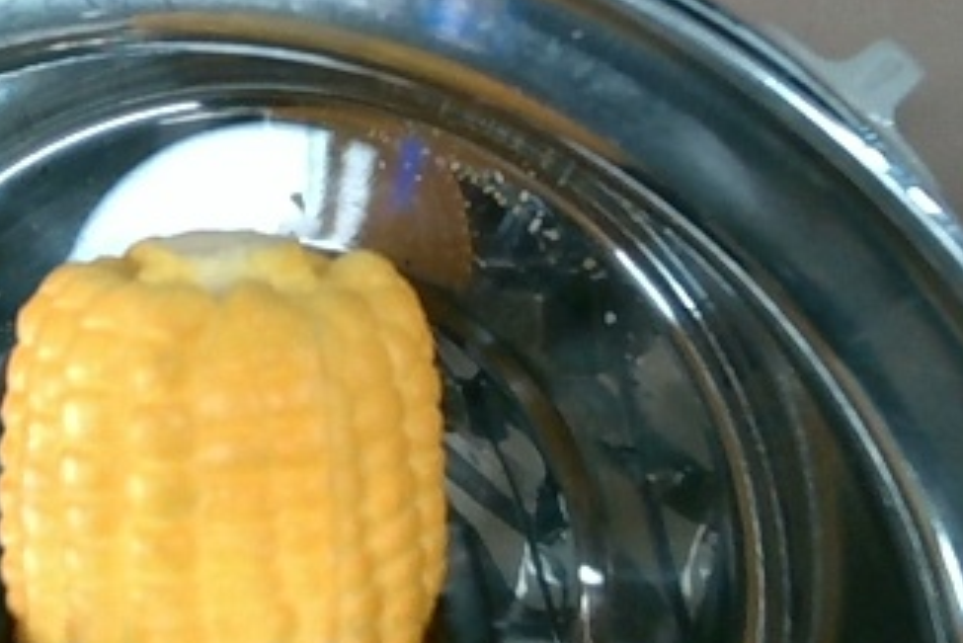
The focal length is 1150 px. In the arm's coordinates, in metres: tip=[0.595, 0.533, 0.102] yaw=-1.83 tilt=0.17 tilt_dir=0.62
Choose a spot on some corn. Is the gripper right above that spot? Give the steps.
Corn: pixel (220, 466)
Spot straight below the gripper: (245, 587)
Gap right in the picture: about 0.005 m (measured parallel to the ground, though from here the point appears left of the landing spot)
Gap up in the picture: about 0.028 m
Picture right, in the arm's axes = (cos(yaw), sin(yaw)) = (cos(-1.83), sin(-1.83)) = (-0.256, -0.967)
Picture up, in the arm's axes = (-sin(yaw), cos(yaw)) = (0.967, -0.256)
Move = gap right * picture right + gap up * picture up = 0.005 * (-0.256, -0.967) + 0.028 * (0.967, -0.256) = (0.026, -0.012) m
Goal = tip + move = (0.595, 0.533) + (0.026, -0.012) = (0.621, 0.521) m
Length of the move = sqrt(0.026^2 + (-0.012)^2) = 0.029 m
Lined up (within 0.02 m)? 0.029 >= 0.02, so no
